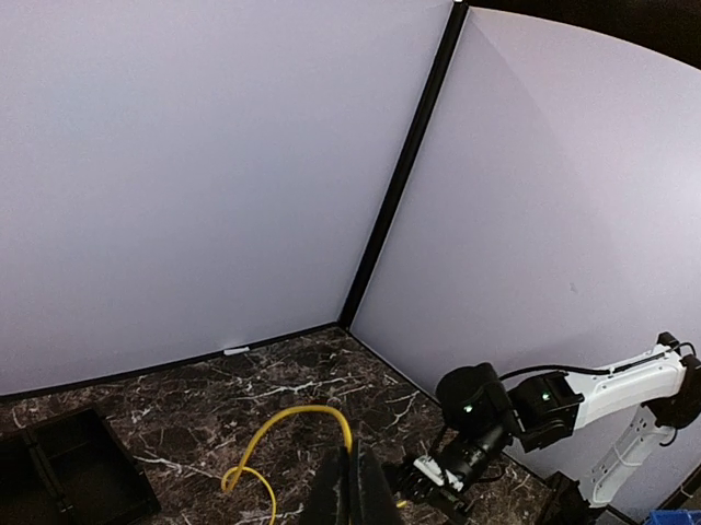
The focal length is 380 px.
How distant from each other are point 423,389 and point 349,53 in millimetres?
839

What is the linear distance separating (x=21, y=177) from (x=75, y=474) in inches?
16.70

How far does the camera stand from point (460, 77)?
817mm

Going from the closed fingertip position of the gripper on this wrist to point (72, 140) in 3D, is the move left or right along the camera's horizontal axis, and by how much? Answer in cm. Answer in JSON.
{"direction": "left", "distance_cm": 36.6}

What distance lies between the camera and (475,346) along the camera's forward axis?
0.853 metres

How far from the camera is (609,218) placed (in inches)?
24.61

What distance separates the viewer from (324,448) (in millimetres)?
626

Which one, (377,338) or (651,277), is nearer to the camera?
(651,277)

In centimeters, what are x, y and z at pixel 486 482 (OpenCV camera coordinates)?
(29.6, 44.7, 63.7)

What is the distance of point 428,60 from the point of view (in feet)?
2.696

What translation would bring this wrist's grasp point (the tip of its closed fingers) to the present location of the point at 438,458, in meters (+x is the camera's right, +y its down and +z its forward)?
(0.110, 0.171, 0.292)

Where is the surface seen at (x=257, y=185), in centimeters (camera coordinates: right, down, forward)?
(-15.4, -14.5, 67.3)

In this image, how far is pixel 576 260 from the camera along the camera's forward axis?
682 millimetres

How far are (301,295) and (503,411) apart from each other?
633 mm

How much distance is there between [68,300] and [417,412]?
2.428 feet

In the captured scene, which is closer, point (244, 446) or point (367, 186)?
point (244, 446)

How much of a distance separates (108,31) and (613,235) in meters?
0.927

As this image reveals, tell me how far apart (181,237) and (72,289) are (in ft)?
0.685

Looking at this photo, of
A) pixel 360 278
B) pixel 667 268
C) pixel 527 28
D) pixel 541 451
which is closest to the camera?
pixel 667 268

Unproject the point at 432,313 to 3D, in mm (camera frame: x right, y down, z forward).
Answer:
(230, 126, 931)

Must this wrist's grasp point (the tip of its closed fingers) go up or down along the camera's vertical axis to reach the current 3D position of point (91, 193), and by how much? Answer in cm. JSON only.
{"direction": "up", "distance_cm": 15.7}

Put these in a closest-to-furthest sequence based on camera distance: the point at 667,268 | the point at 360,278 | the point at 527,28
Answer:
the point at 667,268, the point at 527,28, the point at 360,278

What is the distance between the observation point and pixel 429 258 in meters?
0.927

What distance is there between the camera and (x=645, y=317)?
581mm

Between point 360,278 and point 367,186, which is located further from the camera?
point 360,278

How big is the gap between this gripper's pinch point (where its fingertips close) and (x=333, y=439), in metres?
0.627

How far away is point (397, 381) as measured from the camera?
2.910ft
